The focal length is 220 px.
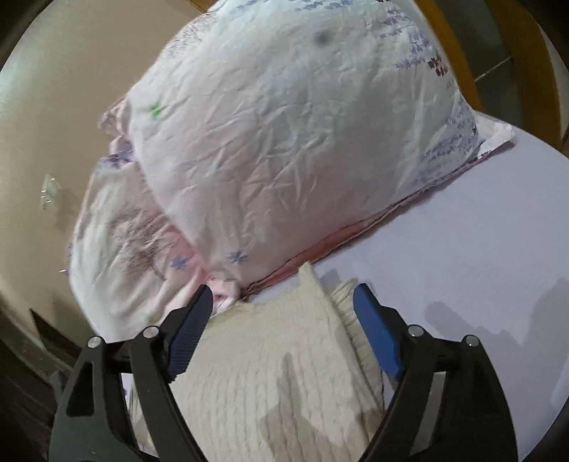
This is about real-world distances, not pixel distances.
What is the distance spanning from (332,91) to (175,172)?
7.01 inches

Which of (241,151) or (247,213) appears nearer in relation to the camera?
(241,151)

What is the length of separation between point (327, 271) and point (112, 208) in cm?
34.2

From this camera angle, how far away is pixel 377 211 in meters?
0.229

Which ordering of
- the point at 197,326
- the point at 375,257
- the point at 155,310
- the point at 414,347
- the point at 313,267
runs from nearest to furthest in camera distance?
1. the point at 414,347
2. the point at 197,326
3. the point at 375,257
4. the point at 313,267
5. the point at 155,310

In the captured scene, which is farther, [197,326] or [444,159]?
[444,159]

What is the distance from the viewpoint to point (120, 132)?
291mm

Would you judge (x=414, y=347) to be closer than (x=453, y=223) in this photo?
Yes

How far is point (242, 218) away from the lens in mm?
224

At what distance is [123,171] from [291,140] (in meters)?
0.289

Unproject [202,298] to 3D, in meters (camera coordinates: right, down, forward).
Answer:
(-0.040, 0.032, 0.101)

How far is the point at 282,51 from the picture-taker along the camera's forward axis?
0.137m

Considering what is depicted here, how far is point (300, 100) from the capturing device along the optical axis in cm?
15.6

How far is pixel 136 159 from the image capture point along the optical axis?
0.291 metres

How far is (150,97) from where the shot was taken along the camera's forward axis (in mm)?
190

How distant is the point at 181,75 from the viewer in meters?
0.165

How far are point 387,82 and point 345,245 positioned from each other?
188 millimetres

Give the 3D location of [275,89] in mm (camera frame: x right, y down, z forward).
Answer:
(-7, -122, 154)

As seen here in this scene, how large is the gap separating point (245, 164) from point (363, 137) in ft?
0.361

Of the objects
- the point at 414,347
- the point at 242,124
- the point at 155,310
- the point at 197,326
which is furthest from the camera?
the point at 155,310

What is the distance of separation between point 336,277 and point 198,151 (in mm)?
198

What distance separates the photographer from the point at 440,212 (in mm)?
191

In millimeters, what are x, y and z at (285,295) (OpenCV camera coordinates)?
(3, 74, 255)
